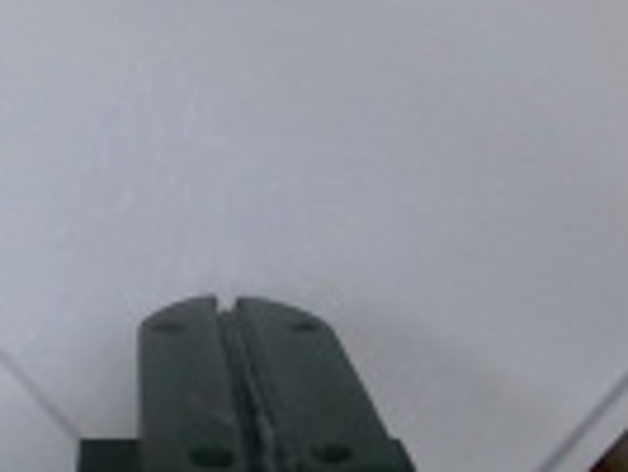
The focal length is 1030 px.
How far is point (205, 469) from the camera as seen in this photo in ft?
0.242

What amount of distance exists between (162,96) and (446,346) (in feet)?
0.147

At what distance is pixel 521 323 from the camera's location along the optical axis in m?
0.123

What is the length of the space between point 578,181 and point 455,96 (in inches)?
0.70

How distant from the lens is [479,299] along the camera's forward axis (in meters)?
0.124

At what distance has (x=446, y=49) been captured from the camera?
13.6cm

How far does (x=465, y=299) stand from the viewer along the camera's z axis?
0.405ft

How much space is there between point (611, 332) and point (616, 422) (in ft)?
0.036

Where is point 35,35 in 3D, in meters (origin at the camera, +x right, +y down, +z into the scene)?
(-0.035, -0.025, 0.125)

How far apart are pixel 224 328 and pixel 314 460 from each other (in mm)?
23

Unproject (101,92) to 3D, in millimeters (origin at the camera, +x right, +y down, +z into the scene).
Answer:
(-26, -17, 124)

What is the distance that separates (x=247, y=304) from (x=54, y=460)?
0.093 feet

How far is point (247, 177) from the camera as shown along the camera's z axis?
12.4cm

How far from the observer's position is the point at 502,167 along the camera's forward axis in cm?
13.1

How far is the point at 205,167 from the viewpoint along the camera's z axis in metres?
0.124

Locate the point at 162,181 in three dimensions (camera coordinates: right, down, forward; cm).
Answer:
(-1.8, -0.6, 12.2)

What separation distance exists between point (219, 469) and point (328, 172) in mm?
59

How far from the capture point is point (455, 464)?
11.5cm
